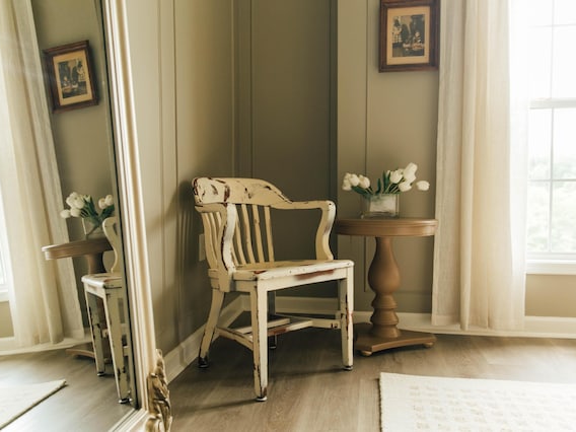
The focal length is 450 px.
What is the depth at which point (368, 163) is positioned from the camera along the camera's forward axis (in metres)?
2.69

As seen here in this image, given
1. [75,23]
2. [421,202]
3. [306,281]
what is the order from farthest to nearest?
[421,202] → [306,281] → [75,23]

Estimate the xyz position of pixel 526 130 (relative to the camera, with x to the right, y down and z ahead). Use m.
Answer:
(1.29, -0.46, 2.48)

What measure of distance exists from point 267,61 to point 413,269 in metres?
1.64

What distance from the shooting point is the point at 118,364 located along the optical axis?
125 centimetres

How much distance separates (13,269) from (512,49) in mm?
2566

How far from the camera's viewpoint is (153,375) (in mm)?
1364

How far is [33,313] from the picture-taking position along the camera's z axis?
3.07ft

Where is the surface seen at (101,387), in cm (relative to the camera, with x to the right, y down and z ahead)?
(-49, 45, 118)

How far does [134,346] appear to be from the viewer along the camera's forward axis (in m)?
1.31

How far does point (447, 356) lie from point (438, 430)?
0.80m

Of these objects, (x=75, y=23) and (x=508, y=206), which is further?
(x=508, y=206)

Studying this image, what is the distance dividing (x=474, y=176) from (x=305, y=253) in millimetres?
1159

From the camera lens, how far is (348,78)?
268 cm

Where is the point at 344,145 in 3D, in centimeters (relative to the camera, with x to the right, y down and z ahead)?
(33, -42, 271)

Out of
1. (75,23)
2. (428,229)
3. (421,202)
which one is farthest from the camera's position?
(421,202)

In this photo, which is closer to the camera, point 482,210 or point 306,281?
point 306,281

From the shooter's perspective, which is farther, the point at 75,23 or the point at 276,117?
the point at 276,117

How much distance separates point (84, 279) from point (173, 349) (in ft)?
3.24

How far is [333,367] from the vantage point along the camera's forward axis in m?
2.07

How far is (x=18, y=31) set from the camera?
94 centimetres

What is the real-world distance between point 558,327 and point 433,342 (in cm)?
80

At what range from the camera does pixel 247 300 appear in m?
3.22
